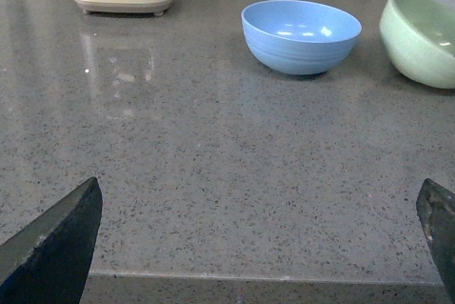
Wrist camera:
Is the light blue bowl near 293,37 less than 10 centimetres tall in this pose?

Yes.

